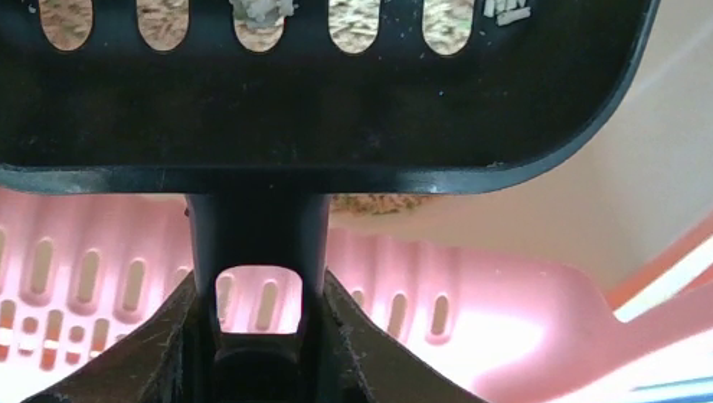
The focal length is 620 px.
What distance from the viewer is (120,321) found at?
165 millimetres

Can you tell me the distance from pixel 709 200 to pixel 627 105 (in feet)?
0.160

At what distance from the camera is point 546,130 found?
10.0 centimetres

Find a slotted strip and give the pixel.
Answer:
(29, 278)

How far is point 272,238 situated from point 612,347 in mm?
101

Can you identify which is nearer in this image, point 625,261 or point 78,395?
point 78,395

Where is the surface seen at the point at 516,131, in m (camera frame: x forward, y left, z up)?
(0.102, -0.025, 0.011)

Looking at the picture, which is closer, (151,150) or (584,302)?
(151,150)

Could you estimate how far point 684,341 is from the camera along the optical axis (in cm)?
15.0

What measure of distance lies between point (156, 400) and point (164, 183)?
0.034 meters

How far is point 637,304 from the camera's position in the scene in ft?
0.531

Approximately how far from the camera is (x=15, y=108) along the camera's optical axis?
0.094m

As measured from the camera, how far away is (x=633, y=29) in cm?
9.5

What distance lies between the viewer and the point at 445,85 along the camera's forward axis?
111 mm

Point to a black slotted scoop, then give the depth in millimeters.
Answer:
[247,104], 103 millimeters

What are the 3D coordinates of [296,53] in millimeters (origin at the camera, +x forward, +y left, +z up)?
(109, 11, 26)

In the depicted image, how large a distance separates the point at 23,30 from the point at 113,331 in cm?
9.4

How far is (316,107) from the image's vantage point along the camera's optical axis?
0.342 ft

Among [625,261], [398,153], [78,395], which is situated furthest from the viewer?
[625,261]
